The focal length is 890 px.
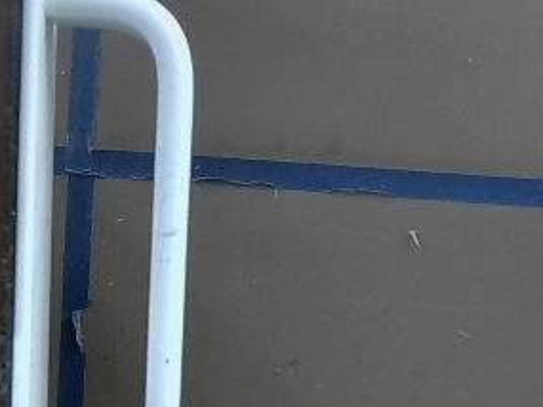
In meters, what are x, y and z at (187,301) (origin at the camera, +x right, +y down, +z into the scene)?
(-0.030, 0.035, 0.316)

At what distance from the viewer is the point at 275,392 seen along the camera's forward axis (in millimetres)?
315

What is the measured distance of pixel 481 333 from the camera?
312 mm

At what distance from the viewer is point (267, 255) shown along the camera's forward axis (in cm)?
31.5

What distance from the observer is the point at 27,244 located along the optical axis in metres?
0.171

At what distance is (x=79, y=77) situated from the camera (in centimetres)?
31.7

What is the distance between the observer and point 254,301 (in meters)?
0.315

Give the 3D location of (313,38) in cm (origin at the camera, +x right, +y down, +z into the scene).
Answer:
(1.4, -5.7, 31.3)

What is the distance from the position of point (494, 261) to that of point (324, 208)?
0.062 m

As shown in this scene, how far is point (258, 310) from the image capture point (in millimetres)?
315

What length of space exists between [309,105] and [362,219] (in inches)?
1.74

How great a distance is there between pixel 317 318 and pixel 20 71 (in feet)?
0.573

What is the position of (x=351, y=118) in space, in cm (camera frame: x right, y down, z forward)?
(2.8, -2.9, 31.3)

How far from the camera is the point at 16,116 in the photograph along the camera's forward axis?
164 millimetres

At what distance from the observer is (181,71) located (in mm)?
182

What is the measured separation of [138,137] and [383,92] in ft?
0.288

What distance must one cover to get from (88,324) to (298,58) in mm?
121

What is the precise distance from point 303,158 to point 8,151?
6.46 inches
